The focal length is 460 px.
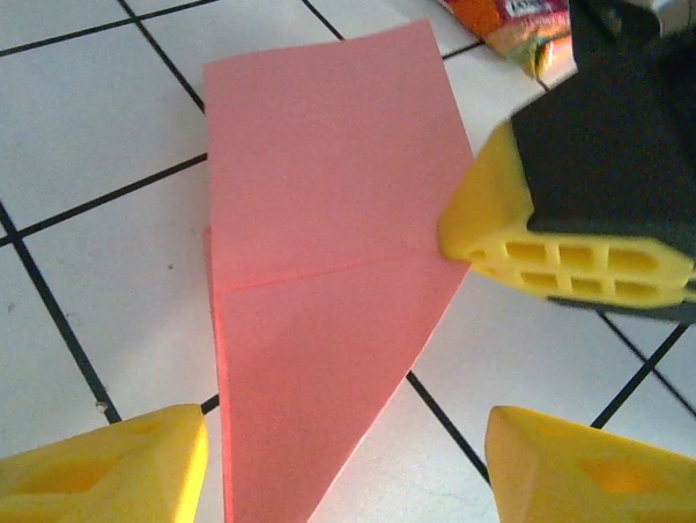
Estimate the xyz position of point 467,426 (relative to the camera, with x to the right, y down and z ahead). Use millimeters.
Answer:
(48, 66, 183)

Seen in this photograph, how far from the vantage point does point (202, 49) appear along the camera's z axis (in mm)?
247

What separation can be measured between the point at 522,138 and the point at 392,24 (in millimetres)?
212

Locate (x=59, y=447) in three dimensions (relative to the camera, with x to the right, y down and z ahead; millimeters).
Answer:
(-46, 30, 71)

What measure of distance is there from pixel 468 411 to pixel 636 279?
0.097 meters

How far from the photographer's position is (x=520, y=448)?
0.258 ft

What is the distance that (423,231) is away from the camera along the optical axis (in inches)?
5.92

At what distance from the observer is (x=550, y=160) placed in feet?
0.364

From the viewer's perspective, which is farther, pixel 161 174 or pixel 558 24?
pixel 558 24

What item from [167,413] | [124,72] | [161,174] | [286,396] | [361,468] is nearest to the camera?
[167,413]

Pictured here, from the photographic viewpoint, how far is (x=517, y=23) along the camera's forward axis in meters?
0.282

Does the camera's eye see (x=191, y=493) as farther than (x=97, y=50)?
No

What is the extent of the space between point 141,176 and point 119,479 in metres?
0.168

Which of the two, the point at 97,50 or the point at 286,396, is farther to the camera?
the point at 97,50

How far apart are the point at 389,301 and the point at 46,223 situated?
146 mm

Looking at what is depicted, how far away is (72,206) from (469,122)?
8.25 inches

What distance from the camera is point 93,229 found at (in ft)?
0.614

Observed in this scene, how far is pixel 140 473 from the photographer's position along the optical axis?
65mm

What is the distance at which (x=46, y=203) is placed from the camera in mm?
188

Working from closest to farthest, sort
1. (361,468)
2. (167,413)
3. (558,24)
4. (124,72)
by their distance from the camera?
(167,413), (361,468), (124,72), (558,24)

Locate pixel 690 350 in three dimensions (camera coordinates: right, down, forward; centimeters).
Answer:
(16.7, 4.3, 22.4)

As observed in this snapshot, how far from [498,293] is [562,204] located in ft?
0.381

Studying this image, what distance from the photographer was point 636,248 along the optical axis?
0.101 m
